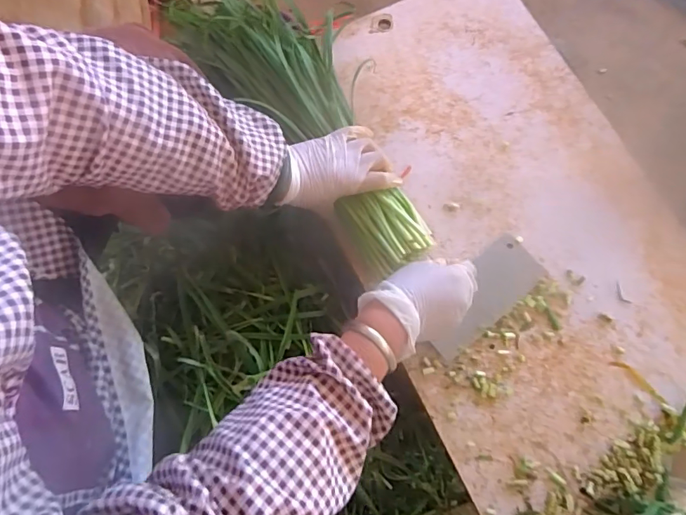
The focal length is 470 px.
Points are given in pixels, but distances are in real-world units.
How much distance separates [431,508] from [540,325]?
35.7cm

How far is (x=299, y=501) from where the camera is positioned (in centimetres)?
34.5

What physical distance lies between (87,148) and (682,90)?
1.23 meters

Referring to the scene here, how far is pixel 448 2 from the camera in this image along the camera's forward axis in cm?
68.9

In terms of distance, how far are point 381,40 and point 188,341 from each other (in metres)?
0.49

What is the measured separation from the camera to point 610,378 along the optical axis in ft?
1.95

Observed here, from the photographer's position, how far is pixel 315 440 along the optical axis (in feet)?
1.22

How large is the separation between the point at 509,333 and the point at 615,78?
2.595 ft

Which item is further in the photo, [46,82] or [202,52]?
[202,52]

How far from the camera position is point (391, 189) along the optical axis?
56.1 centimetres

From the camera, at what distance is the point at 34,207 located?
17.13 inches

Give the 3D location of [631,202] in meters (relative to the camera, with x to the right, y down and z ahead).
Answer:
(0.377, -0.075, 0.642)

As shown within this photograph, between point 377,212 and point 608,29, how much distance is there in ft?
3.02

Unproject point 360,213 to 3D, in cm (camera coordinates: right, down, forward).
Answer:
(1.8, -5.4, 54.9)

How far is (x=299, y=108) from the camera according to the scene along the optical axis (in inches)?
22.34

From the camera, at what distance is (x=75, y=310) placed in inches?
18.76

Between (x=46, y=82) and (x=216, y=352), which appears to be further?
(x=216, y=352)

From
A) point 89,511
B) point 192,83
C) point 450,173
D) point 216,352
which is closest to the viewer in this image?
point 89,511

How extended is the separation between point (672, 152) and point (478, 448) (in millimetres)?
842

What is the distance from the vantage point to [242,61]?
590 millimetres

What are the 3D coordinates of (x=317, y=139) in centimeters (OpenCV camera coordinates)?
(-3.1, -14.0, 54.3)

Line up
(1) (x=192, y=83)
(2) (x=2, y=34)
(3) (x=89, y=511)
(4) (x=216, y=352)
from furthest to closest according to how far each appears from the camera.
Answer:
(4) (x=216, y=352) → (1) (x=192, y=83) → (3) (x=89, y=511) → (2) (x=2, y=34)
